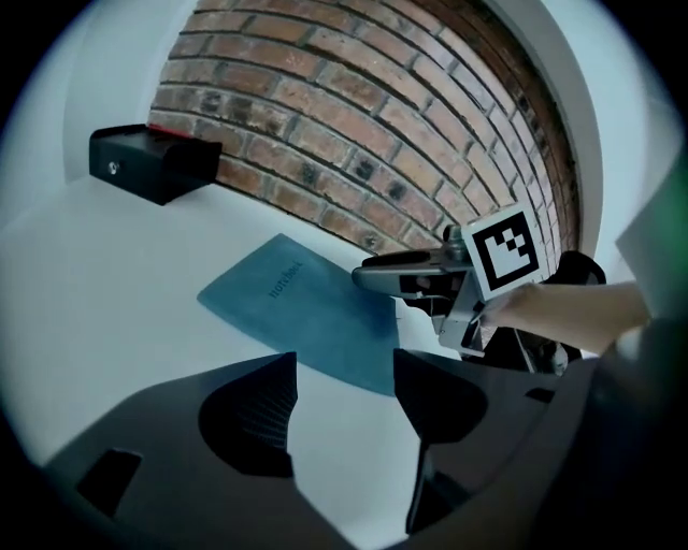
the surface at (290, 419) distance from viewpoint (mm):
92
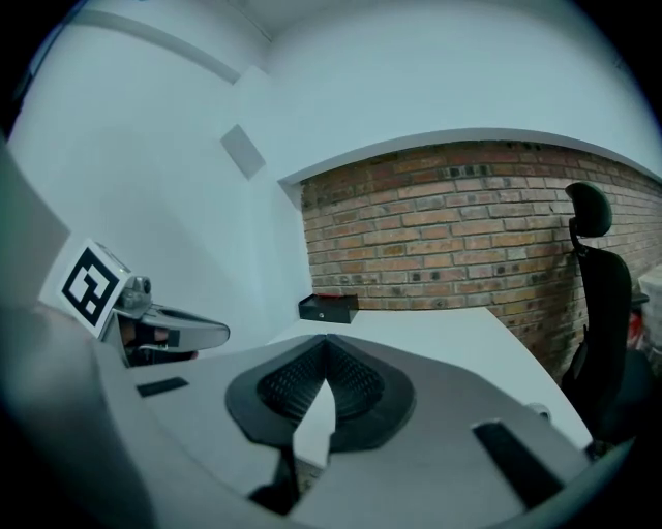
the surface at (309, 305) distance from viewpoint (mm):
678
